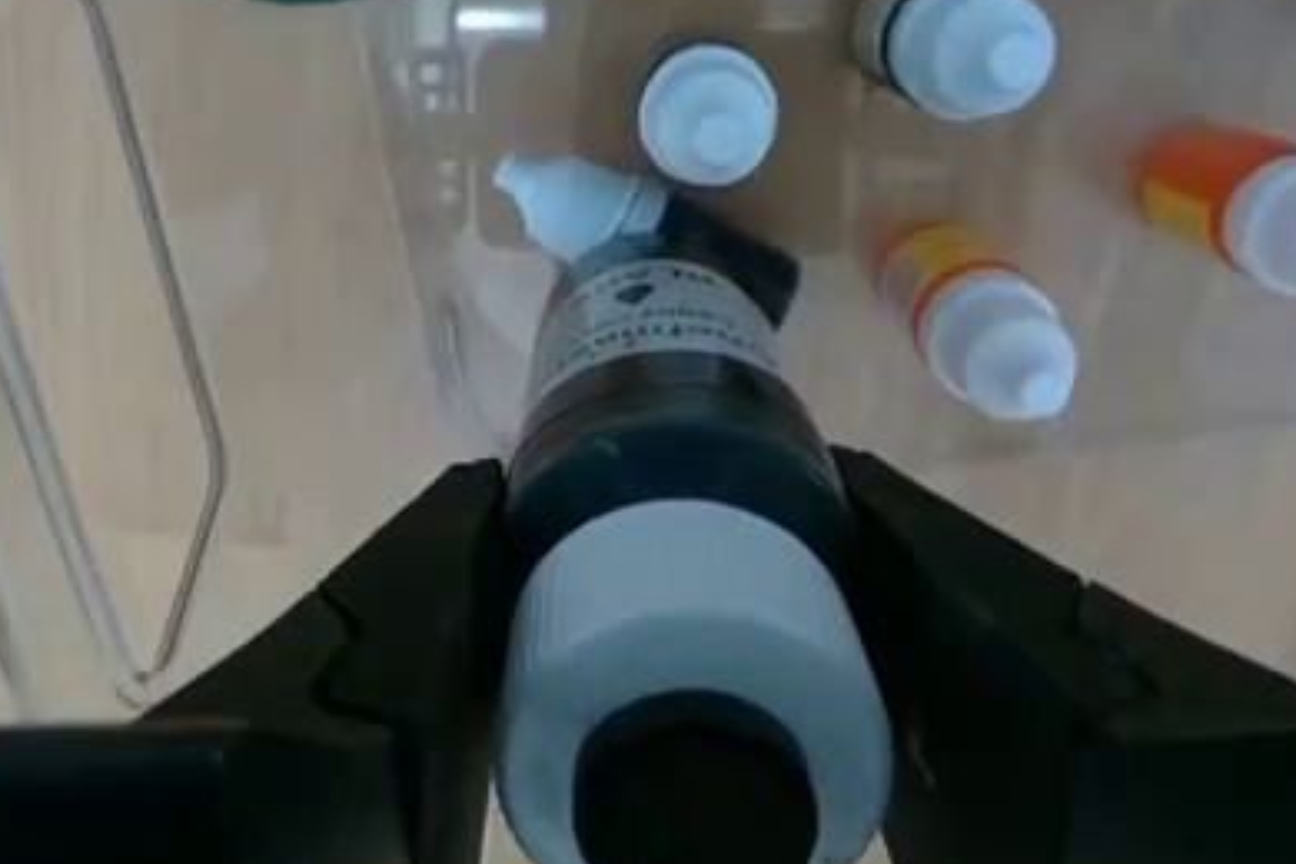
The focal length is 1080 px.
Q: depth from camera for the white cap at pixel (709, 108)
In centimetres, please. Just the number.
A: 13.2
Q: I need the width of the white cap at pixel (709, 108). In centimetres, please. Just the number.
A: 1.7
